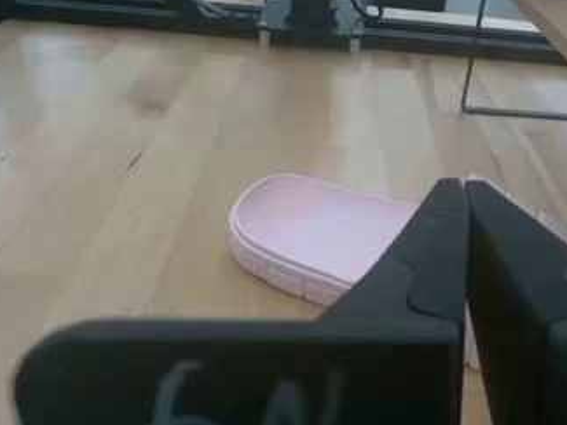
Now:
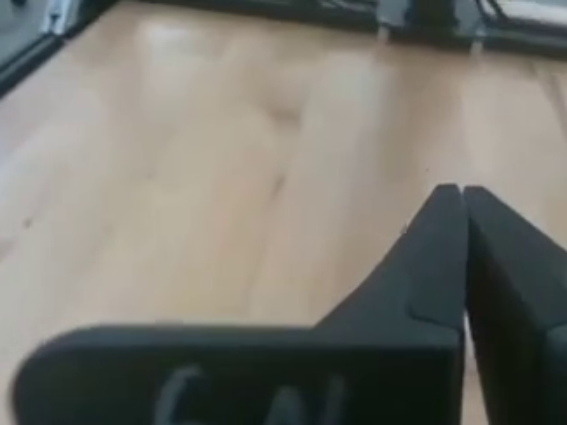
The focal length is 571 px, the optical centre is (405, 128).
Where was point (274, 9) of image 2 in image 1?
[159, 21]
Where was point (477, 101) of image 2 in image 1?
[350, 89]
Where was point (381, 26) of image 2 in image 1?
[261, 30]
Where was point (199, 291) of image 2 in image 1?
[34, 249]
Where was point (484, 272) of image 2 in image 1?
on the gripper
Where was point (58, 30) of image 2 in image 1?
out of view
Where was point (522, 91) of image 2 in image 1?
[396, 80]
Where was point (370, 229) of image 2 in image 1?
[220, 193]
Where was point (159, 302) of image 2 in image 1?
out of view
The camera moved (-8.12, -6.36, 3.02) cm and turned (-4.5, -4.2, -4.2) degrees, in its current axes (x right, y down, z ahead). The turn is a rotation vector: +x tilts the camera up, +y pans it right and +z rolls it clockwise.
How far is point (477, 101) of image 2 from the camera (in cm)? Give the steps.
In image 1: (350, 89)
Lens distortion: small
Without the rotation = (350, 89) rotated by (4.5, 4.2, 4.2) degrees = (396, 41)
Shift in x = 396 − 477 = -81 px
Pixels from centre = 396 − 405 = -9 px
Depth = (focal length × move right − pixels from centre × move ahead) ÷ shift = (571 × (-8.12) − (-9) × 3.02) ÷ (-81) = (-4636.52 − (-27.18)) ÷ (-81) = -4609.34 ÷ (-81) = 56.9 cm
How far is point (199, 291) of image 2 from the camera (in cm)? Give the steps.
In image 1: (34, 249)
Lens distortion: small
Without the rotation = (34, 249) rotated by (4.5, 4.2, 4.2) degrees = (89, 174)
Shift in y = 174 − 291 = -117 px
Pixels from centre = 174 − 128 = 46 px
Depth = (focal length × move down − pixels from centre × move ahead) ÷ shift = (571 × (-6.36) − 46 × 3.02) ÷ (-117) = (-3631.56 − 138.92) ÷ (-117) = -3770.48 ÷ (-117) = 32.2 cm
